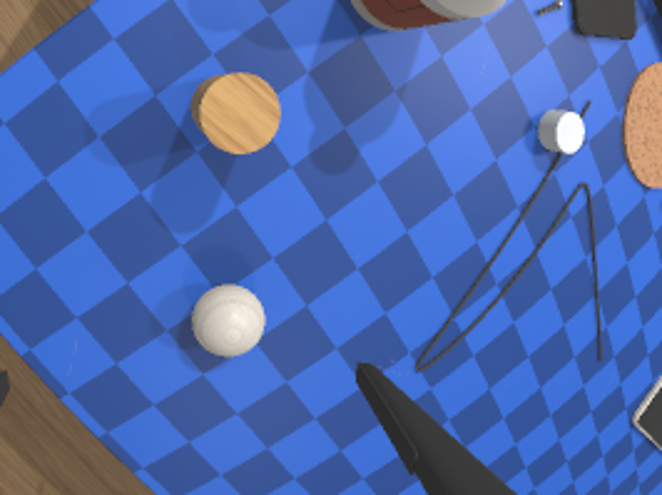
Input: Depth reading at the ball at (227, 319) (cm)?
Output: Roughly 29.7 cm.
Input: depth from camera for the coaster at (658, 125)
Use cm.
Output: Roughly 40.8 cm.
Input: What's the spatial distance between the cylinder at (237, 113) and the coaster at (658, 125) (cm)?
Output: Roughly 36.8 cm.
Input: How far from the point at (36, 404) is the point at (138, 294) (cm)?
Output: Roughly 92.6 cm.
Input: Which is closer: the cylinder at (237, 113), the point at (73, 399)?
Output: The cylinder at (237, 113).
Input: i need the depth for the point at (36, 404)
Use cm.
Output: Roughly 103.0 cm.
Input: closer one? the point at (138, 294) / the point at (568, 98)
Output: The point at (138, 294).
